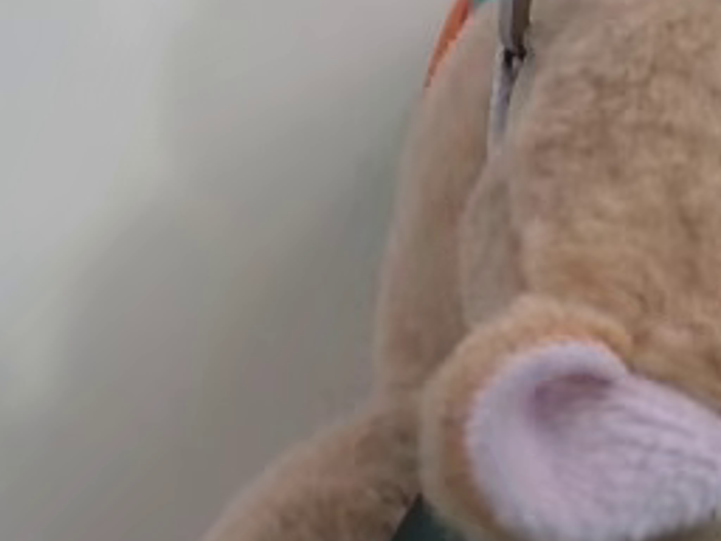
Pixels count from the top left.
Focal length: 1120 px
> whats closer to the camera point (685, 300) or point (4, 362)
point (685, 300)
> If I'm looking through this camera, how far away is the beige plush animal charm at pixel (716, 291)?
66 mm
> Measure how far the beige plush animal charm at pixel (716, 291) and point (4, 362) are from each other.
240 mm
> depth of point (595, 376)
62 mm
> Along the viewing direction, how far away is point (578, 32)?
83 mm
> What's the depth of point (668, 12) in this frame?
79 mm
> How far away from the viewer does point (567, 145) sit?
75 mm
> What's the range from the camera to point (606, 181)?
72 mm
